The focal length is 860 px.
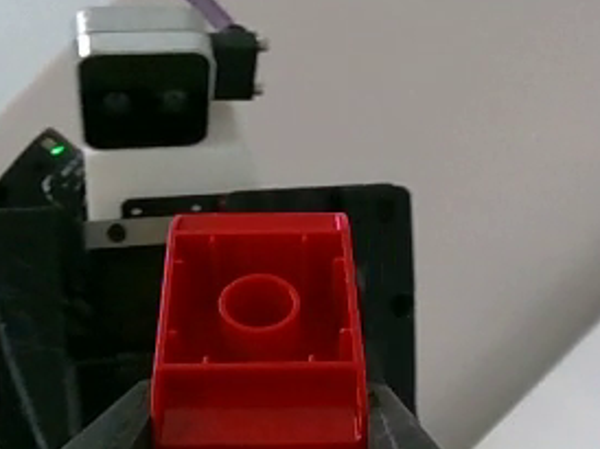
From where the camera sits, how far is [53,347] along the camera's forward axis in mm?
242

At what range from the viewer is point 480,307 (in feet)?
2.946

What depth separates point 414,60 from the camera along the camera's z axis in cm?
86.2

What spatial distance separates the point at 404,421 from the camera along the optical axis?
12.2 centimetres

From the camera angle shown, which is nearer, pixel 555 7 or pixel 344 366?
pixel 344 366

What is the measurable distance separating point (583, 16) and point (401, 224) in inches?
27.61

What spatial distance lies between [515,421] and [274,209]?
0.629 metres

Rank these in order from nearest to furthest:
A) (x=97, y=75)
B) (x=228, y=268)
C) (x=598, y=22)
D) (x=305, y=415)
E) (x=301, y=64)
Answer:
1. (x=305, y=415)
2. (x=228, y=268)
3. (x=97, y=75)
4. (x=301, y=64)
5. (x=598, y=22)

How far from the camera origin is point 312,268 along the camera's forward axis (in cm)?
15.2

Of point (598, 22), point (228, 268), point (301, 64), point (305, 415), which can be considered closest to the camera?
point (305, 415)

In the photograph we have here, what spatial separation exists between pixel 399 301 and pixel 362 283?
0.043 feet

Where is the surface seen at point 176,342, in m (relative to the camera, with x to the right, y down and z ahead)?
(-0.020, 0.020, 0.140)

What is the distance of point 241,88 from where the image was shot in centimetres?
28.3

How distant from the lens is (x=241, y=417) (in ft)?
0.420

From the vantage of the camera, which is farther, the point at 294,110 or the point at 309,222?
the point at 294,110

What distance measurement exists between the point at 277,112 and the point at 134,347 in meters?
0.579

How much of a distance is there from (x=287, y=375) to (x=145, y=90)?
0.165 m

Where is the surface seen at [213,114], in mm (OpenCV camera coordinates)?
(-29, -37, 295)

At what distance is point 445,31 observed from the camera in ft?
2.843

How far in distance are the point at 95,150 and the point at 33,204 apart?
0.058 meters

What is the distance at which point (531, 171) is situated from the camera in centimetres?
89.7

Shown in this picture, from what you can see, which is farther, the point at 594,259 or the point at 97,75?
the point at 594,259

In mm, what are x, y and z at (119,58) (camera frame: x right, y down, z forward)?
(-54, -50, 264)
